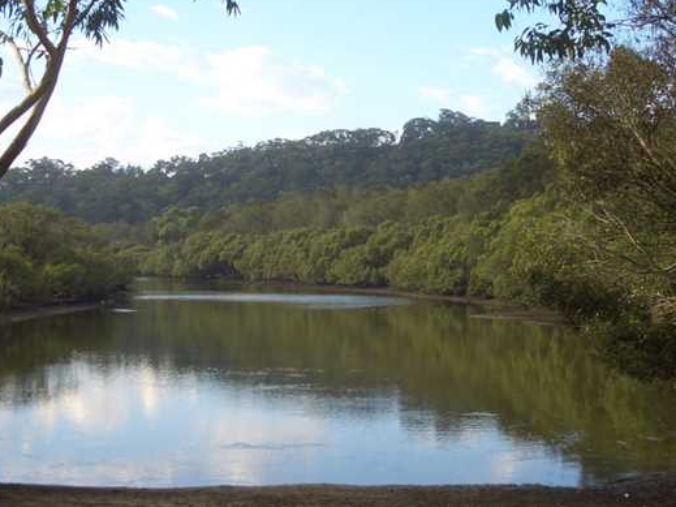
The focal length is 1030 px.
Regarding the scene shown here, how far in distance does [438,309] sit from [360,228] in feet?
88.2

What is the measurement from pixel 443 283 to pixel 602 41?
5303 centimetres

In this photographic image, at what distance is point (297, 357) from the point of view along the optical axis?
3119 centimetres

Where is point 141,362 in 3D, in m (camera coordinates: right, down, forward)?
(-5.75, 3.19, 30.19)

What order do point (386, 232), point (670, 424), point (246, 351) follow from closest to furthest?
point (670, 424), point (246, 351), point (386, 232)

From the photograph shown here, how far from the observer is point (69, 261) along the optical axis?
178ft

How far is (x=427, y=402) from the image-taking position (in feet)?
74.0

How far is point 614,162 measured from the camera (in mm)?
11467

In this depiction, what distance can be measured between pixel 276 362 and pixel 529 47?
888 inches

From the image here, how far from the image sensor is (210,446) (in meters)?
18.1

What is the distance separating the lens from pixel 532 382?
25.6m

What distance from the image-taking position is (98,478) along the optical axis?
15.6 m

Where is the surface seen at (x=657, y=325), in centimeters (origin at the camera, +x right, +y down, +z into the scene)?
(402, 90, 1295)

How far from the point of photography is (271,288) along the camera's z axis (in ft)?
255

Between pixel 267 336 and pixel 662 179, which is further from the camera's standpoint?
pixel 267 336

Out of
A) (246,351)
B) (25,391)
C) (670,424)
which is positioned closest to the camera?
(670,424)

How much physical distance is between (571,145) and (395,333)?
28072 millimetres

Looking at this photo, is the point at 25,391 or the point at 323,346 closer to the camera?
the point at 25,391

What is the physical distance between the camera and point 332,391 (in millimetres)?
24134

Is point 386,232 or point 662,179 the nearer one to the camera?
point 662,179

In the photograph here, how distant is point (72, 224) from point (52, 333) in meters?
22.2

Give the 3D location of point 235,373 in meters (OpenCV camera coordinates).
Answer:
(-2.75, 3.20, 27.59)

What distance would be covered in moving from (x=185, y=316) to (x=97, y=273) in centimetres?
1048
